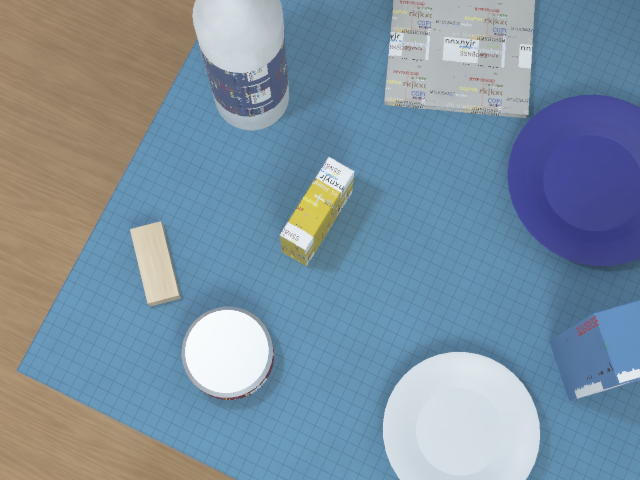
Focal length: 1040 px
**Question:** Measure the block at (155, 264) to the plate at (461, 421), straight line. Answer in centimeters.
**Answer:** 32.7cm

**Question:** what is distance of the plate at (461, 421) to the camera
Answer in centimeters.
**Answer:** 97.7cm

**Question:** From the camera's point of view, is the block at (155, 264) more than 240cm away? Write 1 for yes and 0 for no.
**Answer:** 0

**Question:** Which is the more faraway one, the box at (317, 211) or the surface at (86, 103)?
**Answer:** the surface at (86, 103)

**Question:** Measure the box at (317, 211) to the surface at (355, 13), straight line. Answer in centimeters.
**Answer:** 24.7cm

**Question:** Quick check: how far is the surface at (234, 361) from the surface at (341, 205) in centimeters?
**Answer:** 18.4cm

